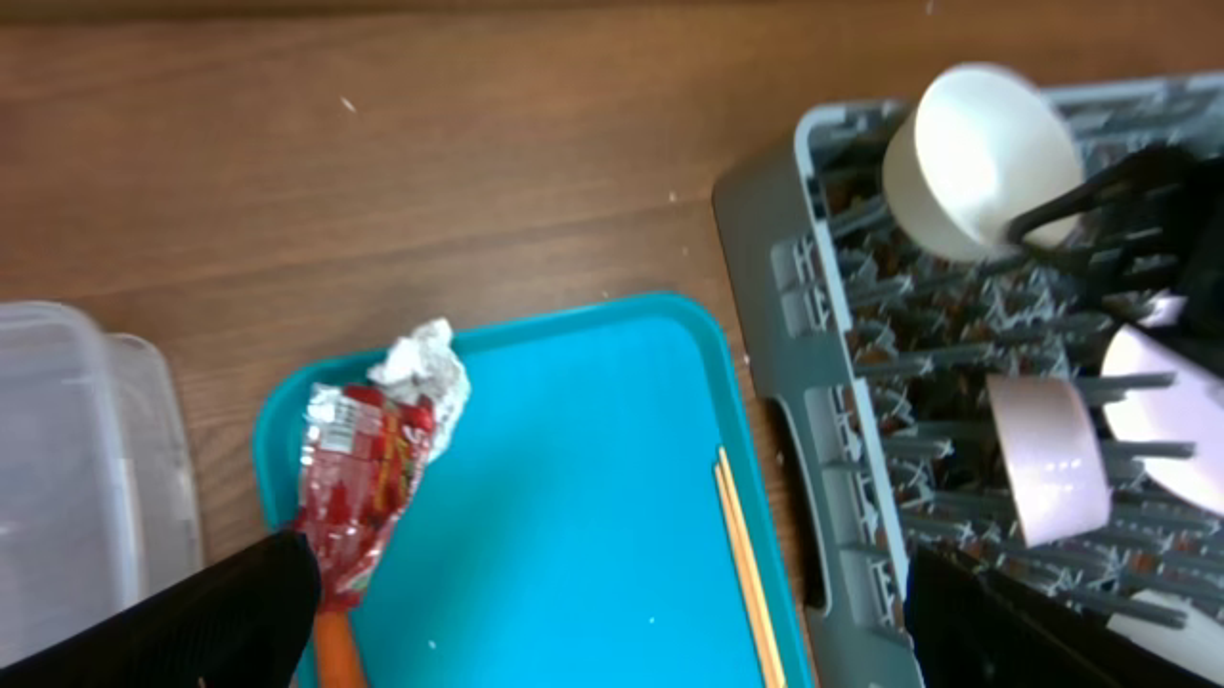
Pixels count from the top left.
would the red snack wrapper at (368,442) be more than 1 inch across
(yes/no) yes
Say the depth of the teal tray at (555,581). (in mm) approximately 400 millimetres
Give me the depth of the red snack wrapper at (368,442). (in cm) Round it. approximately 35 centimetres
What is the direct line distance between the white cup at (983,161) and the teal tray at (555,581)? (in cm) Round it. approximately 38 centimetres
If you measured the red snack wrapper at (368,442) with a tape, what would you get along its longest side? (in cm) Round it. approximately 12 centimetres
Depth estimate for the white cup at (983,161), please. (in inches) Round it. approximately 15 inches
